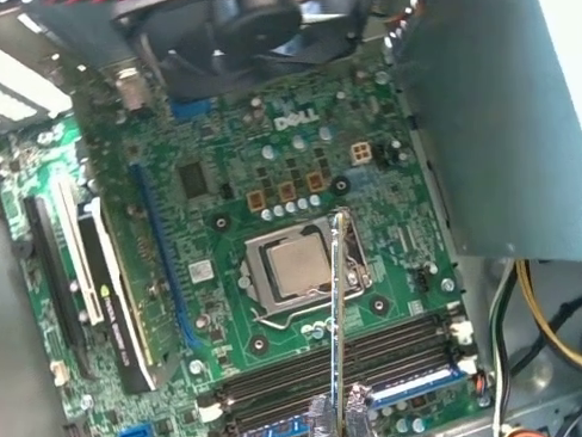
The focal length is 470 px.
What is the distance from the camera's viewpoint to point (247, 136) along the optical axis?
28.5 cm

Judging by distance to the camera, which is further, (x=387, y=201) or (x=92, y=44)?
(x=387, y=201)

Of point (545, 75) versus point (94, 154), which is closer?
point (545, 75)

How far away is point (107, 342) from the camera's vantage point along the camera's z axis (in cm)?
27.6

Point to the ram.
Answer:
[336,299]

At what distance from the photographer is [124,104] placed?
263mm

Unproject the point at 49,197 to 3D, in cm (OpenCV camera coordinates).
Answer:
(-14.1, -1.2, 28.1)

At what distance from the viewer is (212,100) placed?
0.930 ft

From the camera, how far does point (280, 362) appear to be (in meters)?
0.273

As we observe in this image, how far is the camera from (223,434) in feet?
0.842

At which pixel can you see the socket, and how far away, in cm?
(292, 268), 27.5 cm

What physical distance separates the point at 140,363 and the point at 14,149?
0.529ft

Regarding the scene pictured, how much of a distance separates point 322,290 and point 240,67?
0.427 ft

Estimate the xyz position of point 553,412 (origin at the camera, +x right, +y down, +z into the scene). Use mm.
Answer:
(163, 120, 281)

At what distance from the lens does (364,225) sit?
283mm

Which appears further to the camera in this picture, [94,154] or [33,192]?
[33,192]

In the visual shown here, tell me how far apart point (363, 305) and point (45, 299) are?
0.609 ft

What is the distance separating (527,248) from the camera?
0.201 metres

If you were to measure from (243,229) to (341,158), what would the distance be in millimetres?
72
